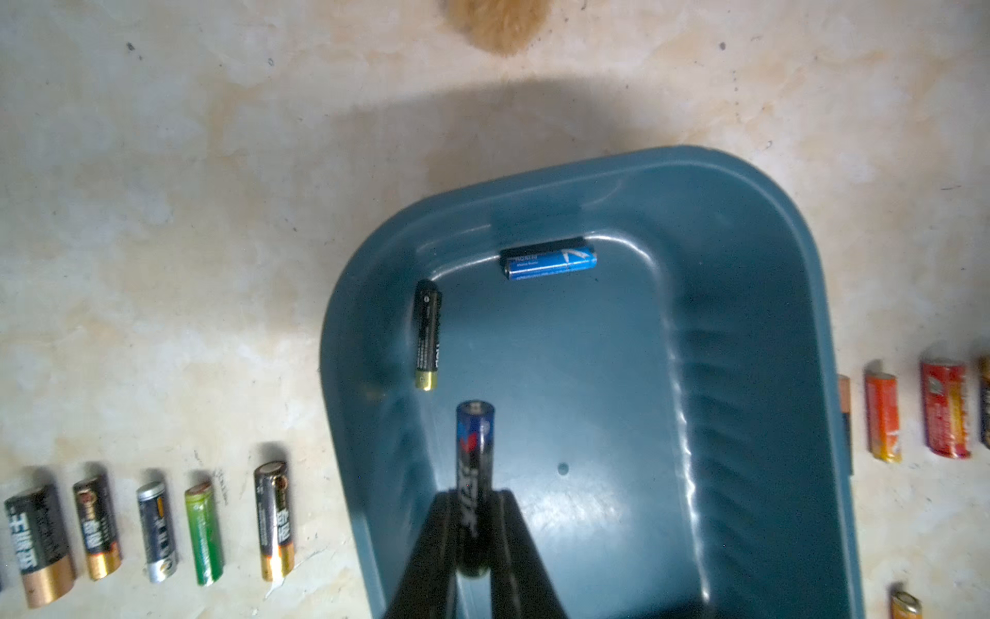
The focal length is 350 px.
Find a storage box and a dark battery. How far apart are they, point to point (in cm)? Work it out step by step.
Storage box: pixel (803, 257), depth ≈ 11.0 cm
Dark battery: pixel (474, 445), depth ≈ 7.8 cm
Offset across the image ≈ 11.3 cm
Depth offset = 11.0 - 7.8 = 3.2 cm
Straight-line distance = √(offset across the image² + depth offset²) = √(11.3² + 3.2²) = 11.7 cm
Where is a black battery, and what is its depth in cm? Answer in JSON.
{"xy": [426, 335], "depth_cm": 15.4}
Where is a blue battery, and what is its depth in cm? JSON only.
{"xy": [548, 259], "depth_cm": 16.1}
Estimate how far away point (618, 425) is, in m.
0.177
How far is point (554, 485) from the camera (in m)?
0.176
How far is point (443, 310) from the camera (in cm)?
16.7
